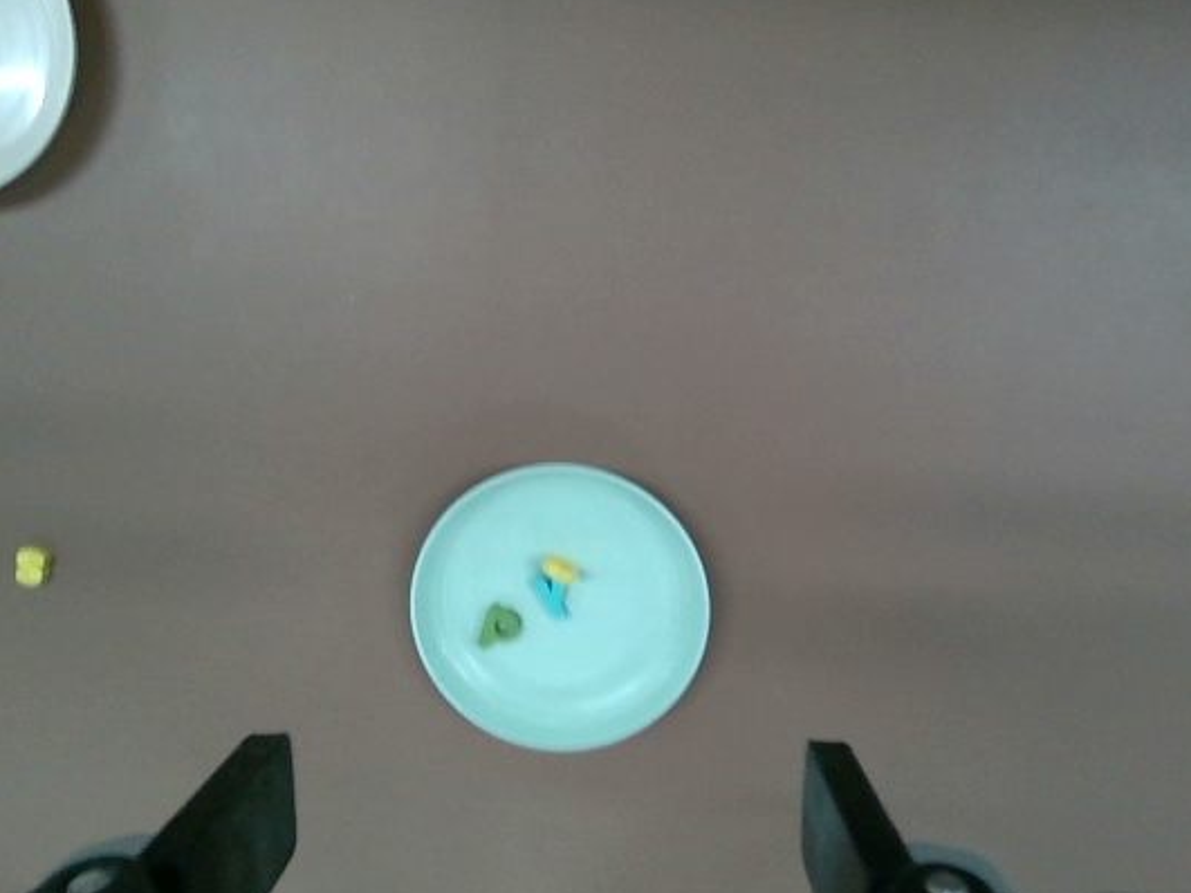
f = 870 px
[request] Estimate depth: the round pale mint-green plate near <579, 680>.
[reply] I'd estimate 60.4 centimeters.
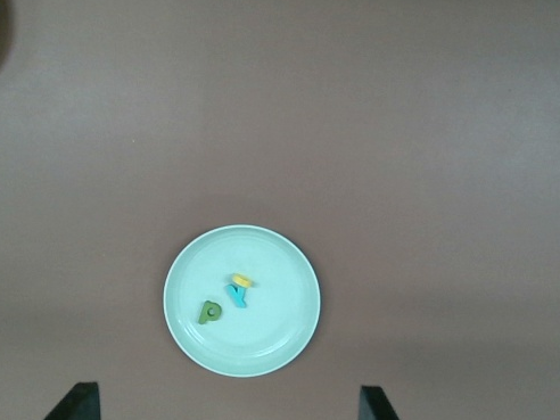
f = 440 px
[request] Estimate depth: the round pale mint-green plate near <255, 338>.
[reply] I'd estimate 58.3 centimeters.
